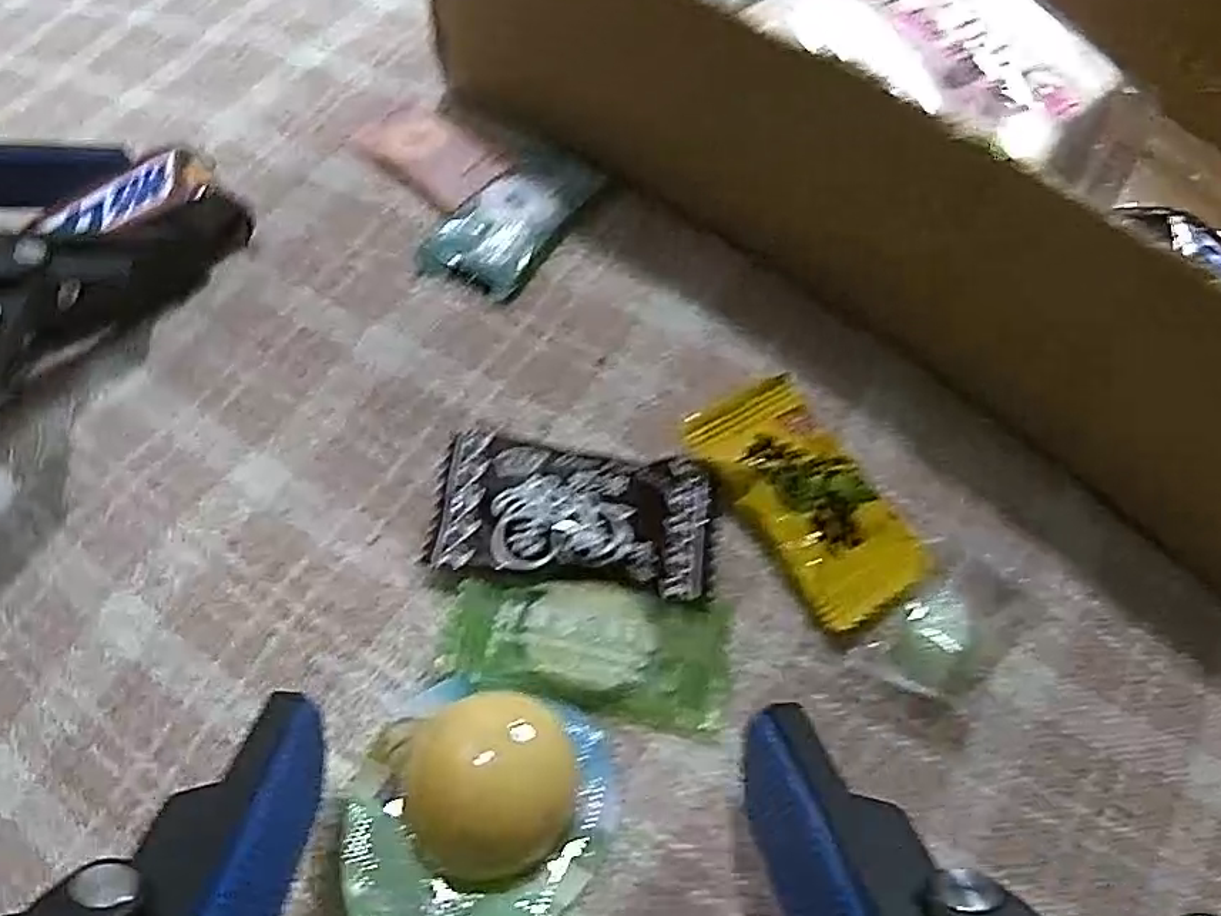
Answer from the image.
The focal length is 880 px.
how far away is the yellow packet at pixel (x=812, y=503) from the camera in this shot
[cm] Roughly 15.0 cm.
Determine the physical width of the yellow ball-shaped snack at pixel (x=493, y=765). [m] Roughly 0.027 m.
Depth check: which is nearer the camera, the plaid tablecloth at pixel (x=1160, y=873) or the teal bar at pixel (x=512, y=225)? The plaid tablecloth, I think.
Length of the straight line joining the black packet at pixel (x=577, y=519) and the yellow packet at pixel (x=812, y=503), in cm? About 4.2 cm, straight-line.
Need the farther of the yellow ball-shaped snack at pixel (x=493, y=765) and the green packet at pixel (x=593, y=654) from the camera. The green packet is farther.
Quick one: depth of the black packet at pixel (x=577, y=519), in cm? Around 15.1 cm.
